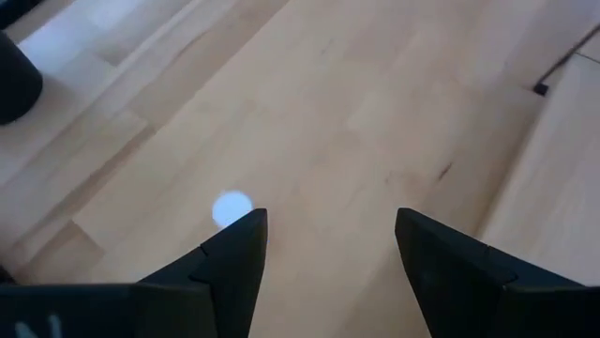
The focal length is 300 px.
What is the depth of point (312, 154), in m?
0.280
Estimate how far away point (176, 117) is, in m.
0.299
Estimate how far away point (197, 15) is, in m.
0.345
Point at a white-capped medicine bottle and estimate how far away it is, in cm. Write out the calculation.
Location: (232, 207)
Opposite edges: (212, 218), (246, 195)
Apparent size = sqrt((246 - 212)^2 + (218 - 195)^2) = 41 px
True size: about 3.5 cm
Distance from the camera = focal length * true size / apparent size = 300 * 3.5 / 41 = 25.6 cm
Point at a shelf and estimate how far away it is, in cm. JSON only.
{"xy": [555, 178], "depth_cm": 21.8}
